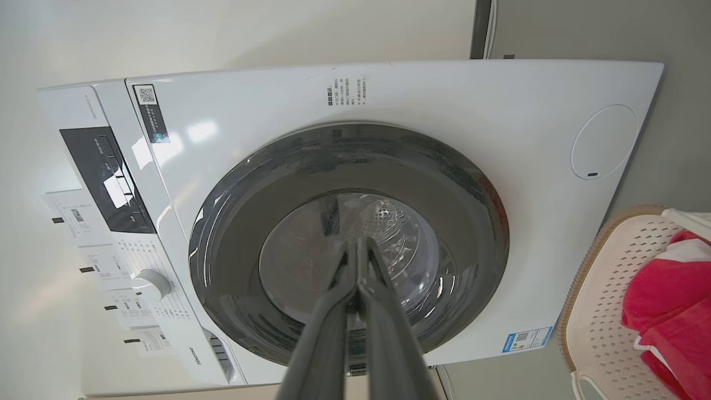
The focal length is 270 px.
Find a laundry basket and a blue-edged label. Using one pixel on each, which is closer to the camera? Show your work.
Laundry basket: at (601, 356), depth ≈ 40.9 cm
Blue-edged label: at (529, 339), depth ≈ 61.1 cm
Compare the depths: 40.9 < 61.1
Closer to the camera: laundry basket
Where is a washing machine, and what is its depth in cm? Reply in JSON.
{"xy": [455, 159], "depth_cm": 35.1}
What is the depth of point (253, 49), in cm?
75.1
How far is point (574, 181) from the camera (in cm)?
42.7
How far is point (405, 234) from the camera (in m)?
0.47
